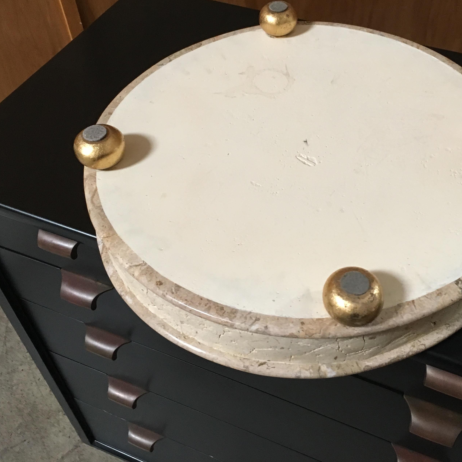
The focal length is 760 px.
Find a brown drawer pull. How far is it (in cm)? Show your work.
Position in the image: (436, 422)
Edge pixels: (406, 402), (461, 432)
Size in pixels = √((461 − 406)² + (432 − 402)²) = 63 px
Real size ≈ 7.6 cm
Depth = focal length × real size ÷ size in pixels = 760 × 7.6 ÷ 63 = 91.7 cm
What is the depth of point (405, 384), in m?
0.913
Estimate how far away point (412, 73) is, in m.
0.994
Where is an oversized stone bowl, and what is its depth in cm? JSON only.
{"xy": [307, 198], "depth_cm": 85.4}
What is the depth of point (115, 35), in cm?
120.5
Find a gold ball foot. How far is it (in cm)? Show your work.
Position in the image: (352, 296)
Edge pixels: (329, 275), (376, 316)
Size in pixels = √((376 − 329)² + (316 − 275)²) = 62 px
Real size ≈ 6.0 cm
Depth = focal length × real size ÷ size in pixels = 760 × 6.0 ÷ 62 = 73.5 cm
